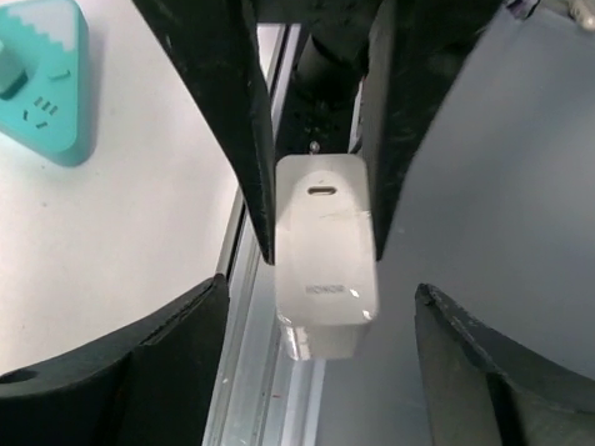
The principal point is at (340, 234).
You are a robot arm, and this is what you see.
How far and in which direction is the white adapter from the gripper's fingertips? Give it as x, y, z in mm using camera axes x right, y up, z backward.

(2, 3, 12)

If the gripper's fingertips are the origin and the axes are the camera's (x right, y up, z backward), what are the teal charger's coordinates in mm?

(-219, 111, -218)

